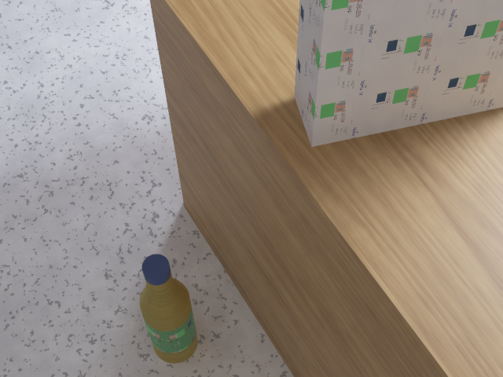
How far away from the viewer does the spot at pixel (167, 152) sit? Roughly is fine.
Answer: Approximately 121 cm.
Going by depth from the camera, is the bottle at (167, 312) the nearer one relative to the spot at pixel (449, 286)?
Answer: no
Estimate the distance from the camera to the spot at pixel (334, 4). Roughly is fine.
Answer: Approximately 52 cm.
